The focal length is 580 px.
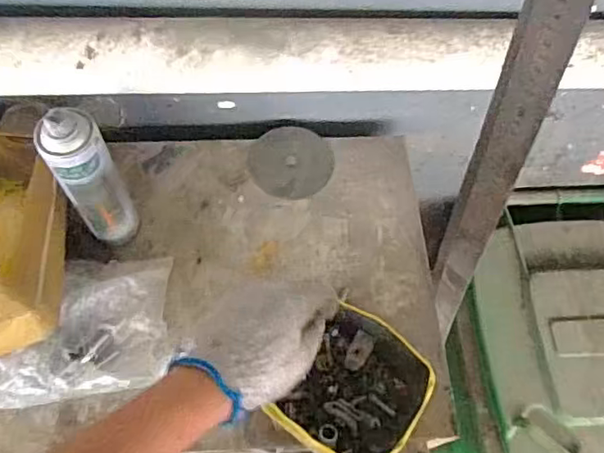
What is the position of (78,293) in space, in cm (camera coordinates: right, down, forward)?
(-23.0, 6.6, 60.6)

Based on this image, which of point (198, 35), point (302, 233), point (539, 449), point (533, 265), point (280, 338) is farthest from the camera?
point (533, 265)

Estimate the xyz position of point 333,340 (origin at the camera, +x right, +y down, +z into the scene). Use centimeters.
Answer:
(3.2, 11.3, 61.3)

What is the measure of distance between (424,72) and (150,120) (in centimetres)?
34.7

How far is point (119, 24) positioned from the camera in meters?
0.529

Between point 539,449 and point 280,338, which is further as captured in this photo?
point 539,449

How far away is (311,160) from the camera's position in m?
0.727

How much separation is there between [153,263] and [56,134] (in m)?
0.201

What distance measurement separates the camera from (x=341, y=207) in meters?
0.708

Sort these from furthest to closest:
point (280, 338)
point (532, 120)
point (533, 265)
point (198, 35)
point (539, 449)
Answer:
point (533, 265) → point (539, 449) → point (198, 35) → point (280, 338) → point (532, 120)

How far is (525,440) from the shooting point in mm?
825

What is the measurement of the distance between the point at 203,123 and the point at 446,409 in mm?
436

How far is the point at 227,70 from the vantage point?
1.792ft

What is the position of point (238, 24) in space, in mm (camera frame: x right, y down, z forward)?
(-62, -198, 549)

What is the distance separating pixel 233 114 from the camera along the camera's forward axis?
74.0 centimetres

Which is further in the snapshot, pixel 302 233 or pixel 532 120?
pixel 302 233

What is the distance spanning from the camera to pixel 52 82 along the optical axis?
1.747 ft

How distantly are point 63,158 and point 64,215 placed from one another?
5.34 inches

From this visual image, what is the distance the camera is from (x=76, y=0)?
0.547 metres

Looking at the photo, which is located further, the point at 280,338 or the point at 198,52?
the point at 198,52

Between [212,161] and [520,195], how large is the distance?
549 mm

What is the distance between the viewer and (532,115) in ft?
1.125

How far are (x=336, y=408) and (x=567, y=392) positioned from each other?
0.428m
